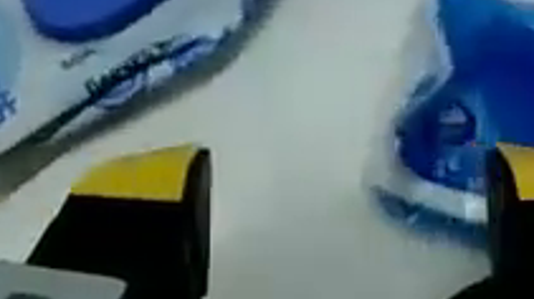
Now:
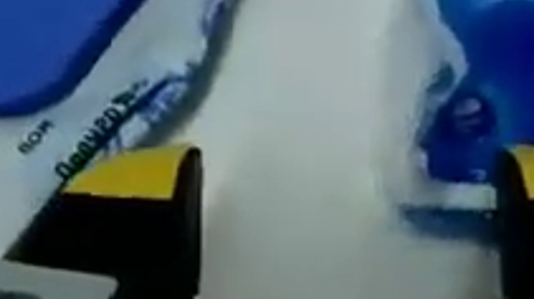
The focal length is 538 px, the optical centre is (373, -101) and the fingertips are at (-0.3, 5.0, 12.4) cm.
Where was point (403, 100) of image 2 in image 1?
[397, 100]
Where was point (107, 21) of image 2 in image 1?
out of view
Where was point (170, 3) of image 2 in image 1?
out of view
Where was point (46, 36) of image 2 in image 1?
out of view
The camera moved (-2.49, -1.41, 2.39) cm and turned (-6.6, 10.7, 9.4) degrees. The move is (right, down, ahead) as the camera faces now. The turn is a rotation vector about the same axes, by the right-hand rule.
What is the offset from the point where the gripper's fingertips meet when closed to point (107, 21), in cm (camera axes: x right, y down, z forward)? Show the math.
Same point in image 1: out of view, so can't triangulate
Estimated depth ≈ 16.0 cm
Right of the camera ≈ -8.8 cm
Down from the camera ≈ 4.0 cm
Offset = (right, down, depth) - fingertips = (-8.8, 4.0, 16.0) - (-0.3, 5.0, 12.4) = (-8.5, -1.0, 3.6) cm
If I closed now, would that point be between the fingertips? no
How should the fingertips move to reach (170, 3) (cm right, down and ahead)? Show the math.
Same point in image 1: out of view, so can't triangulate
Estimated depth ≈ 17.3 cm
Right of the camera ≈ -6.9 cm
Down from the camera ≈ 3.6 cm
Offset = (right, down, depth) - fingertips = (-6.9, 3.6, 17.3) - (-0.3, 5.0, 12.4) = (-6.6, -1.4, 4.9) cm
If I closed now, would that point be between the fingertips? no
